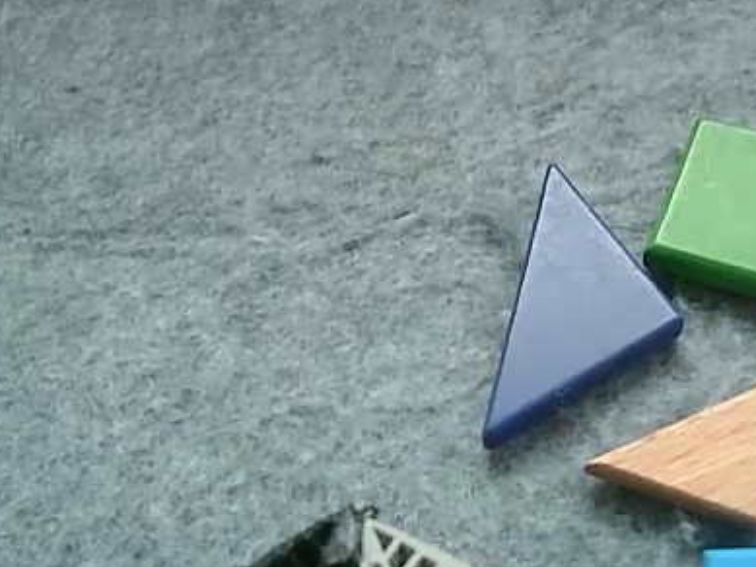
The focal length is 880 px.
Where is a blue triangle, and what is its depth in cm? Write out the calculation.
Pixel: (591, 313)
Endpoints: (515, 305), (670, 343)
Apparent size = √((670 - 515)² + (343 - 305)²) = 160 px
True size ≈ 3.1 cm
Distance from the camera = focal length × true size / apparent size = 880 × 3.1 / 160 = 17.1 cm
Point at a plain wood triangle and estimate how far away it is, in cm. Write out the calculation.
Pixel: (721, 463)
Endpoints: (701, 413), (750, 523)
Apparent size = √((750 - 701)² + (523 - 413)²) = 120 px
True size ≈ 2.2 cm
Distance from the camera = focal length × true size / apparent size = 880 × 2.2 / 120 = 16.1 cm
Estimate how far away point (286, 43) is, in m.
0.230
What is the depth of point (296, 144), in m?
0.217
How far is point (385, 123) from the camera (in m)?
0.214
